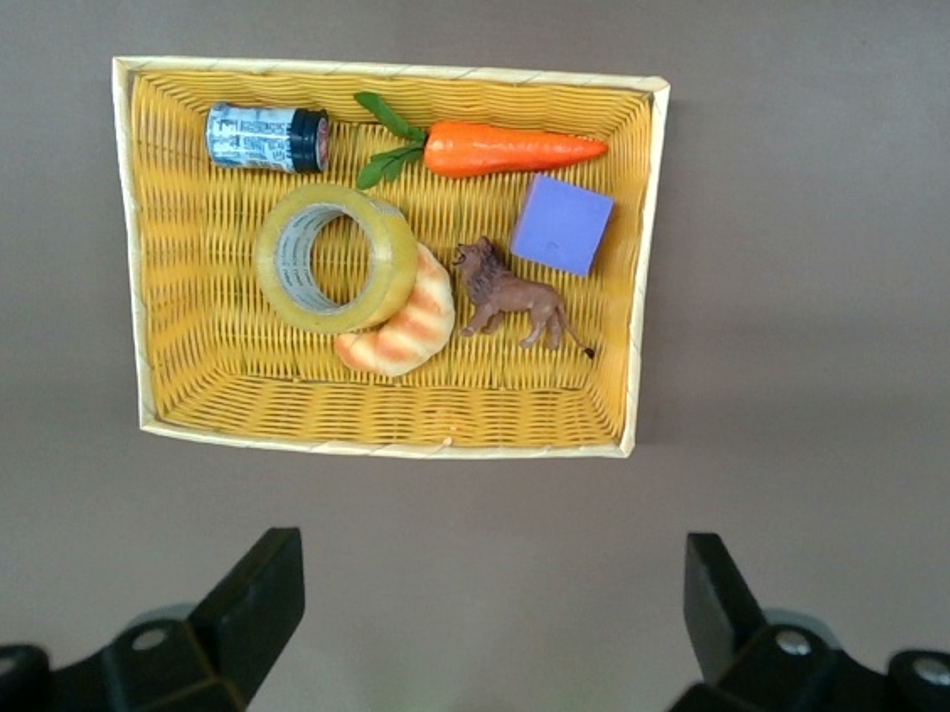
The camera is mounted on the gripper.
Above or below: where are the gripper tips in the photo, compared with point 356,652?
above
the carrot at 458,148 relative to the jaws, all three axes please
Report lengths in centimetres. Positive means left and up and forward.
(+5.0, +14.3, +35.2)
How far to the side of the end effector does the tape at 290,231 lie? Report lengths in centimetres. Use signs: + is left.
+17.8
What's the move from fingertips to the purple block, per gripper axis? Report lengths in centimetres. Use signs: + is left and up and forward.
(-2.9, +8.9, +33.1)
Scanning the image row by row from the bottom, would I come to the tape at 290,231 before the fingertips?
no
